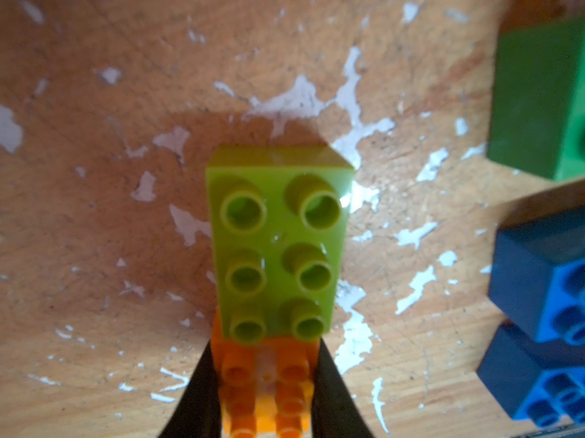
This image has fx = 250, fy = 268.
I need to know whether the lego block near (553,117) is less than 230mm from the hand's fingertips. Answer yes or no.
Yes
